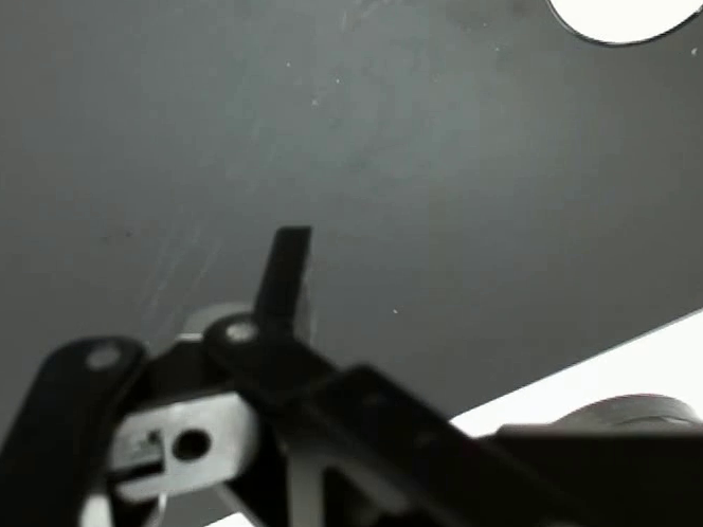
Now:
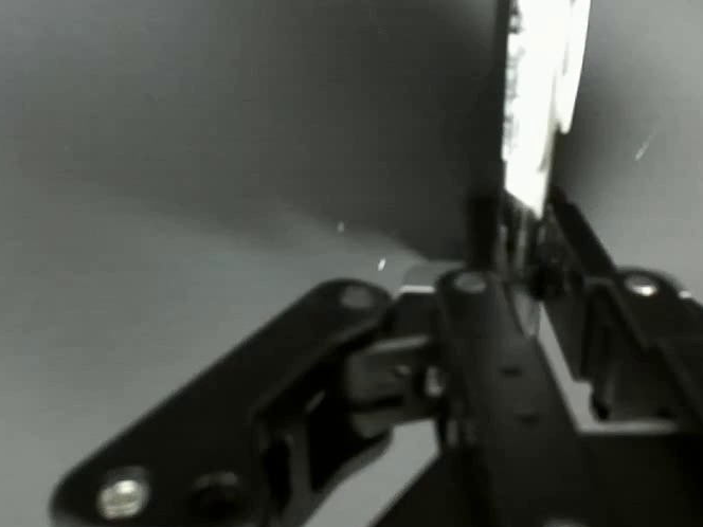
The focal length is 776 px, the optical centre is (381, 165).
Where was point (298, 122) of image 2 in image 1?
out of view
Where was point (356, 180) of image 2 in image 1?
out of view
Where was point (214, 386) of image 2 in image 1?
on the gripper
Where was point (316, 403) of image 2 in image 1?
on the gripper
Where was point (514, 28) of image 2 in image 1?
out of view
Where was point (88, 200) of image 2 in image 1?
out of view
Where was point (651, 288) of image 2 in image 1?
on the gripper
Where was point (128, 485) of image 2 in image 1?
on the gripper
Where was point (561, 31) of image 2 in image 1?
out of view
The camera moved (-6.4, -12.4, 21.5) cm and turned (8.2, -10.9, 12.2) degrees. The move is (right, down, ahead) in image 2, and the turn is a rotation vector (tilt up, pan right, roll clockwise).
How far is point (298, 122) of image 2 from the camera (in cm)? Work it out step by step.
Same point in image 1: out of view, so can't triangulate
Depth ≈ 15.9 cm
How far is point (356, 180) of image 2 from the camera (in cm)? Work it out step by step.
Same point in image 1: out of view, so can't triangulate
Depth ≈ 16.5 cm
